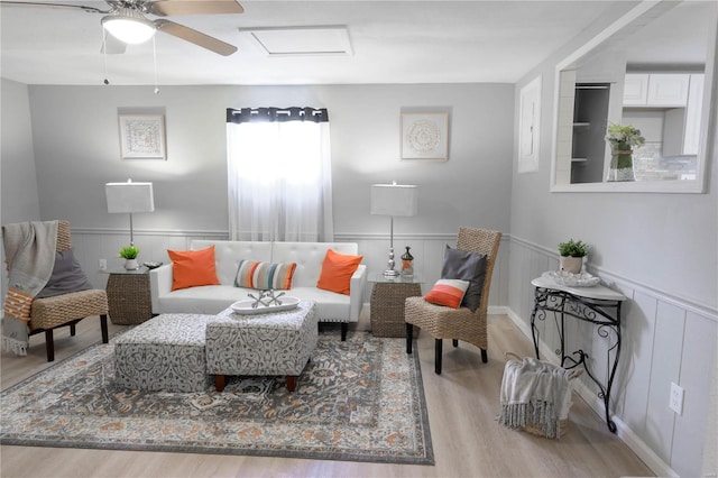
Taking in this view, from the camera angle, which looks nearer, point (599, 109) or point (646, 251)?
point (646, 251)

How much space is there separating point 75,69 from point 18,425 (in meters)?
3.10

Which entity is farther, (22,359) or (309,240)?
(309,240)

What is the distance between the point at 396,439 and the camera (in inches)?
89.4

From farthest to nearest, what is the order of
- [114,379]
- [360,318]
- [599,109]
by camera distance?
[360,318], [599,109], [114,379]

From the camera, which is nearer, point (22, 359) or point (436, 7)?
point (436, 7)

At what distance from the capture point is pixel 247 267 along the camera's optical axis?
397cm

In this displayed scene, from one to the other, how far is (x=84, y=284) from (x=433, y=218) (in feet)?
11.0

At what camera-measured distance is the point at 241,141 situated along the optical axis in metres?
4.38

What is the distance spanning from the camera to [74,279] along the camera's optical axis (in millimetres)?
3580

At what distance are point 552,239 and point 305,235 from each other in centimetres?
240

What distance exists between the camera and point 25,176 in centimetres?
450

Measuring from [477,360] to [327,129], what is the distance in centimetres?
265

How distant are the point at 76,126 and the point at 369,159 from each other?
3.23 meters

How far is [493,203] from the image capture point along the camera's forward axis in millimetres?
4387

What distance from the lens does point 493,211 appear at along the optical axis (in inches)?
173

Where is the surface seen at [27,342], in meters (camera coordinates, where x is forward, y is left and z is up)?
(3.23, 2.57, -0.81)

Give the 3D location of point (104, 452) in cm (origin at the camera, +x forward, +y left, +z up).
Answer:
(215, 131, -110)

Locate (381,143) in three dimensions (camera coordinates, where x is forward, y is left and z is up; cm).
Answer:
(436, -24, 101)

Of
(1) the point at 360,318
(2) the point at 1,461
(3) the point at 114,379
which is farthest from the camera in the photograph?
(1) the point at 360,318

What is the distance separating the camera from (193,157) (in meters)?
4.52

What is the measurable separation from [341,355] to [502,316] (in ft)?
6.41

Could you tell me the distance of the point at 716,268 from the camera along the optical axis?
1700mm
